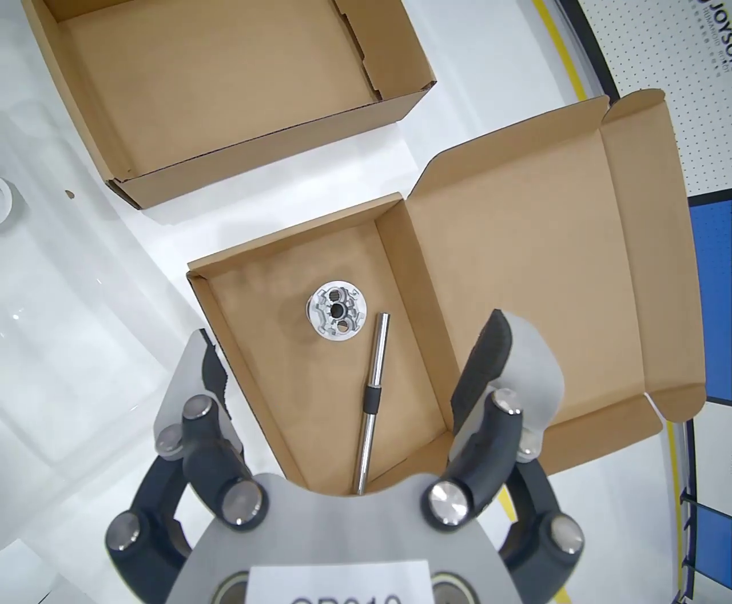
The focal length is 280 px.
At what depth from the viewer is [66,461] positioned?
0.24 metres

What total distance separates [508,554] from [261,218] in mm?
305

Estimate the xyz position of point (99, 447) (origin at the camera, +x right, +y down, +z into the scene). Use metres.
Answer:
(-0.251, 0.138, 0.245)

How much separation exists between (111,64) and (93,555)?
48.5cm

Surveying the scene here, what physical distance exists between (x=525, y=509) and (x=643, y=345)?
33.8 centimetres

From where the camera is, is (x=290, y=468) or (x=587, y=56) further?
(x=587, y=56)

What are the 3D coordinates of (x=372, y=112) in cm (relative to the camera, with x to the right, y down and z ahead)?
(1.1, -19.5, 27.2)

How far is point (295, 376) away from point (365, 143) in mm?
285

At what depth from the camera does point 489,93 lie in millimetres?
980

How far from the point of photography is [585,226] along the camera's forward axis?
26.2cm

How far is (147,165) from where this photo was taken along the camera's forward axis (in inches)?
9.73

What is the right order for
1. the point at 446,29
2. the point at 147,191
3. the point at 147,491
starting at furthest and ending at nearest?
1. the point at 446,29
2. the point at 147,191
3. the point at 147,491

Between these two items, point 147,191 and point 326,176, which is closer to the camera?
point 147,191

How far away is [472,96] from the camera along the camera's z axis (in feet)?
3.15

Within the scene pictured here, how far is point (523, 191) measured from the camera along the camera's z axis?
0.26 meters

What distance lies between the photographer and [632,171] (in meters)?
0.24

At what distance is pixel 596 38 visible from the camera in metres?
1.09

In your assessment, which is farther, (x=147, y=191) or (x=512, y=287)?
(x=512, y=287)

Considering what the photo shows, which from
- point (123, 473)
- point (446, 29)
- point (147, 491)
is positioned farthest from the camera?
point (446, 29)

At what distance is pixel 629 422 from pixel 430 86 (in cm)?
40.6

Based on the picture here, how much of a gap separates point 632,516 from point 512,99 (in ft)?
7.27

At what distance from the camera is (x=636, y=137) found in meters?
0.22

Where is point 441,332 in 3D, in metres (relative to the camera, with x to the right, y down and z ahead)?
(0.088, 0.034, 0.302)
